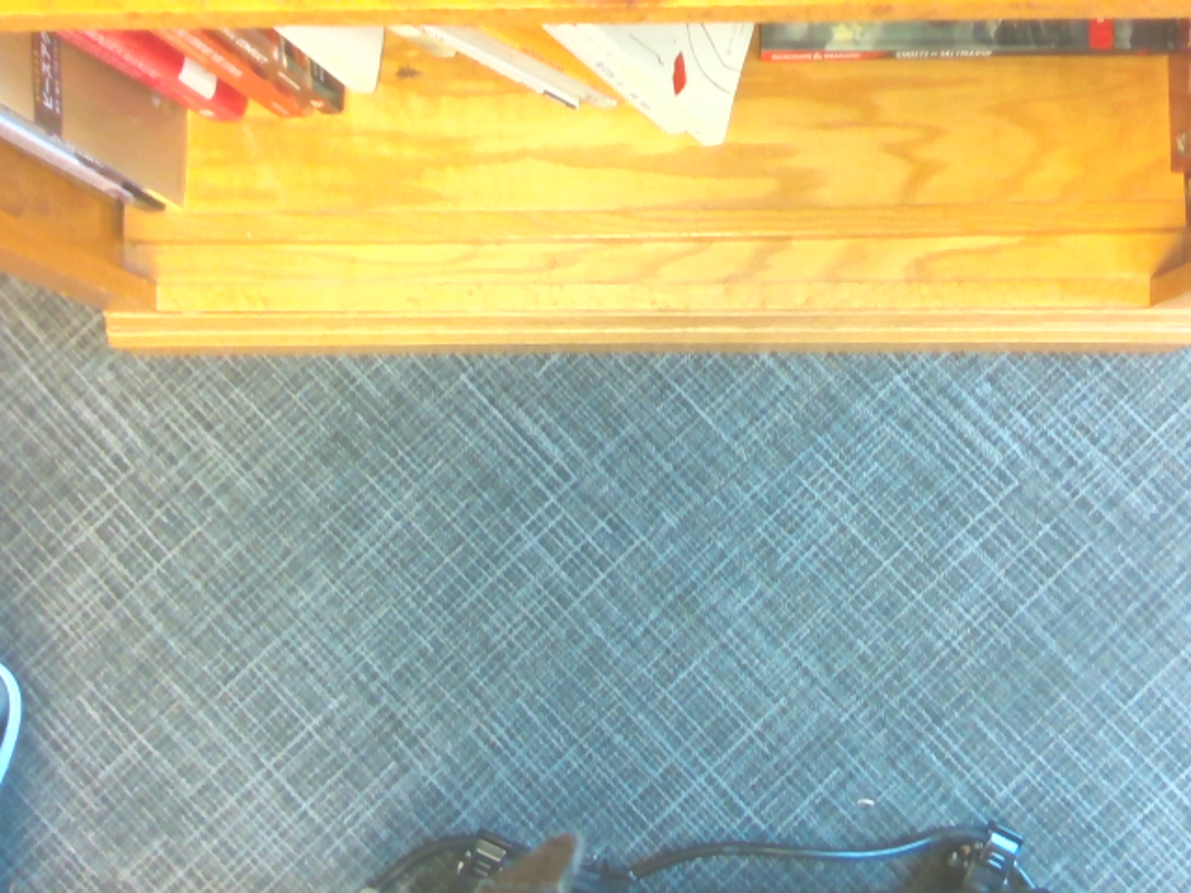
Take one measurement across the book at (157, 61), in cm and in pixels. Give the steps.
Actual span ≈ 3.0 cm
Opposite edges: (146, 84), (166, 44)
Span in the image = sqrt((166 - 146)^2 + (84 - 44)^2) = 45 px
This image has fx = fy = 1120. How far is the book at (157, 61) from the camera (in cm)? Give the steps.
Distance = focal length * actual span / span in the image = 1120 * 3.0 / 45 = 74.7 cm
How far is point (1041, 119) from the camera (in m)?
0.820
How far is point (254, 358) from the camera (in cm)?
95.0
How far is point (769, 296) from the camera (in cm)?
83.0
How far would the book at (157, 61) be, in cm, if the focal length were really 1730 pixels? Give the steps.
Distance = focal length * actual span / span in the image = 1730 * 3.0 / 45 = 115.3 cm
